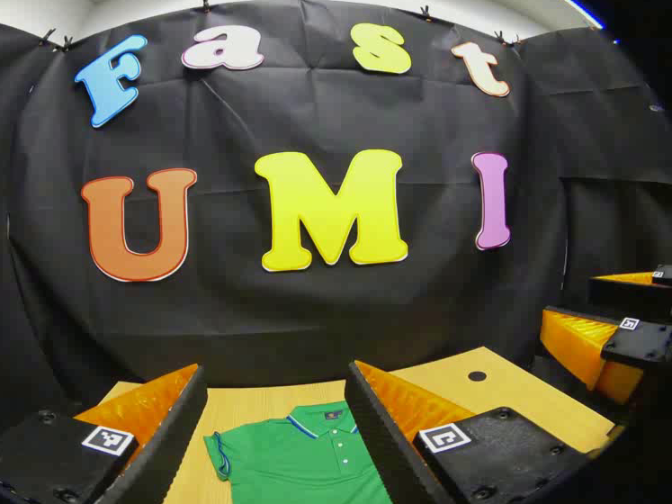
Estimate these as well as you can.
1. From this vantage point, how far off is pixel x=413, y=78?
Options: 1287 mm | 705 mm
705 mm
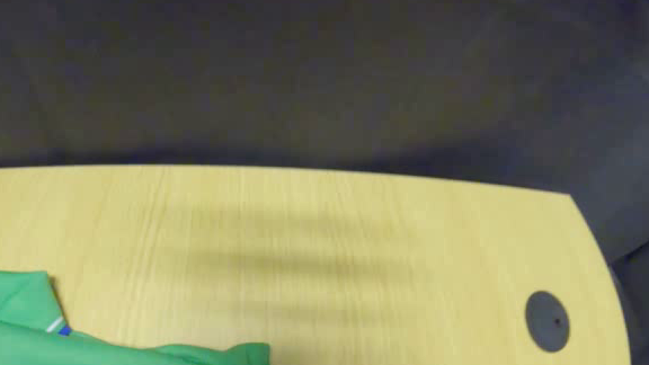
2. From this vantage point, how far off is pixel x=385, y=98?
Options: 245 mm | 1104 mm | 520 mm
245 mm
